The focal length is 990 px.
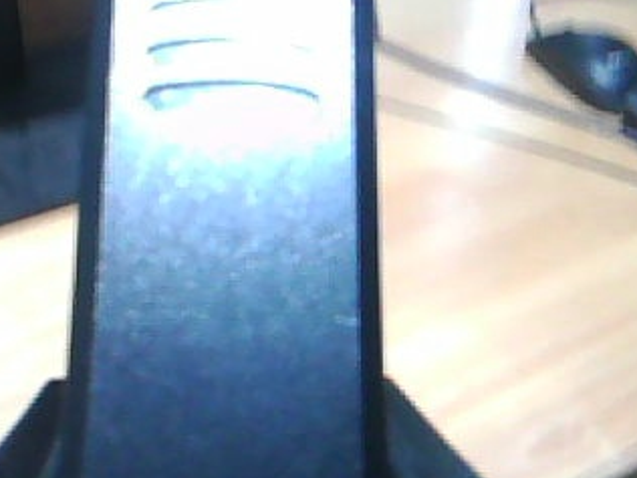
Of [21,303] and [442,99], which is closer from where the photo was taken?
[21,303]

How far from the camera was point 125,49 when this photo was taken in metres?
0.102

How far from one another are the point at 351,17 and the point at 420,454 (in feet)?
0.158

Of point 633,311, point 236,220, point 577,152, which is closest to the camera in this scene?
point 236,220

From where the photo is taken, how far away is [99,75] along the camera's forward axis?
0.103 m

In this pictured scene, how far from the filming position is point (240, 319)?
9.2cm

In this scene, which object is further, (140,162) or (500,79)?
(500,79)

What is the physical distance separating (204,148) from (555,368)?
1.533ft

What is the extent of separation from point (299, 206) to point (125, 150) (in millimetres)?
18

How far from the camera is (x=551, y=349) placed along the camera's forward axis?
0.549 metres

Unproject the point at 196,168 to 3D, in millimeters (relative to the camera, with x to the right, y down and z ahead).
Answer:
(-12, -7, 97)

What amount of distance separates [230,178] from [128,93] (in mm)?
14

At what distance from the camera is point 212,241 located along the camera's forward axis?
0.094 metres

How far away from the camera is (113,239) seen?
94 mm

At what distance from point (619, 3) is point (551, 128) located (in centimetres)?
21.4

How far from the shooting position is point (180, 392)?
8.8 cm

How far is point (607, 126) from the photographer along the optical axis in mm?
713

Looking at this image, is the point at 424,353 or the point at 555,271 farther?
the point at 555,271

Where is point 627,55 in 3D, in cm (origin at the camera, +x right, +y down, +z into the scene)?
(22.3, -13.4, 74.0)

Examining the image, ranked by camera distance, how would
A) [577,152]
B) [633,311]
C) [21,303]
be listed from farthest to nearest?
[577,152]
[633,311]
[21,303]

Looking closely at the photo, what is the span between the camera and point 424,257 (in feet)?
1.950

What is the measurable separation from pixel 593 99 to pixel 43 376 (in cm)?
44.4

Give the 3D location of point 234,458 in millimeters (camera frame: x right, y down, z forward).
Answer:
(-7, 19, 85)
